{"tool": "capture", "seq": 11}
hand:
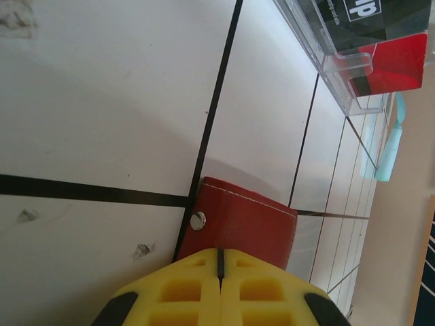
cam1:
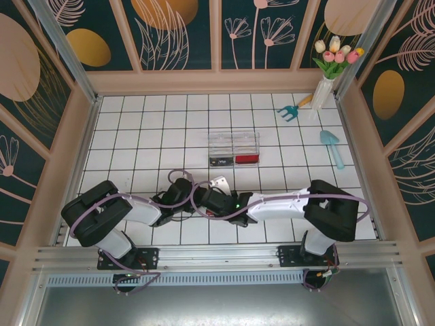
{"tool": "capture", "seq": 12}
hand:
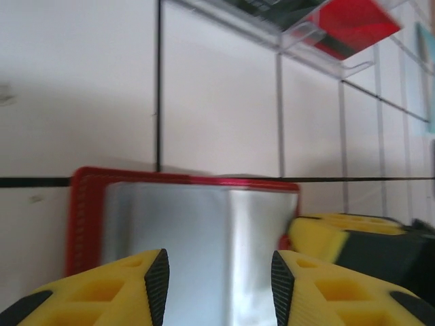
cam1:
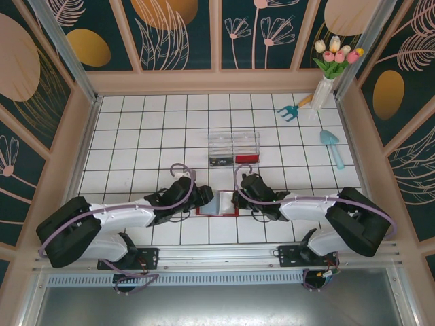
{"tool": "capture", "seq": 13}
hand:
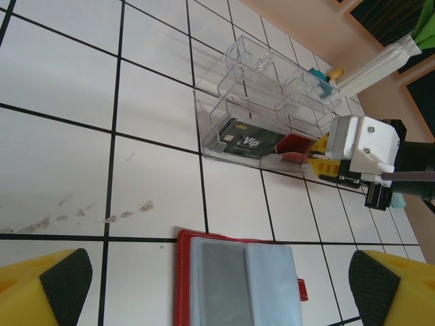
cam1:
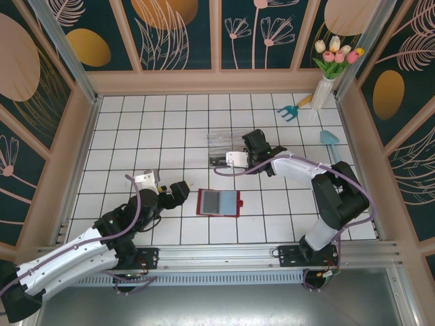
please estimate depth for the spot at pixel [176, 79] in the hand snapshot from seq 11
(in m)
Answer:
0.083 meters
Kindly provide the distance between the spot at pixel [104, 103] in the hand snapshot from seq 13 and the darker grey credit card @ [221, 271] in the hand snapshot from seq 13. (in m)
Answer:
0.199 meters
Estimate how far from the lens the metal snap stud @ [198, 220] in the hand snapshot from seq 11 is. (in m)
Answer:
0.095 meters
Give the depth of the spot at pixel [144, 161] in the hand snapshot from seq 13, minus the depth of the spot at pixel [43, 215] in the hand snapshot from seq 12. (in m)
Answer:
0.161 meters
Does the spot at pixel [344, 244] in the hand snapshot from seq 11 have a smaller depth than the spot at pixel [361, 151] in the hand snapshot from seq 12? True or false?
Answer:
false
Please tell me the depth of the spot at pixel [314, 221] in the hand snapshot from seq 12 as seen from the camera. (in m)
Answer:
0.173 meters
